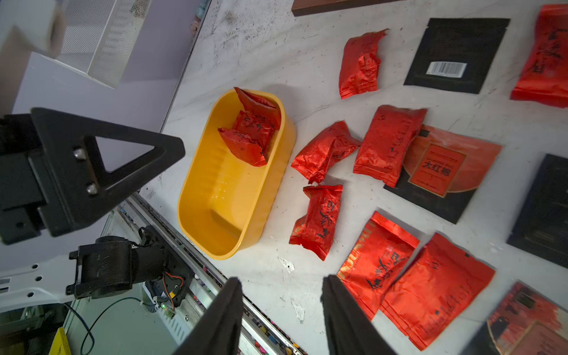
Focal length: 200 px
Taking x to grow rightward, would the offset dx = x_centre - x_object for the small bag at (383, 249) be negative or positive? negative
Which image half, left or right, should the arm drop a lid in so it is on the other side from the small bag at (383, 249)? left
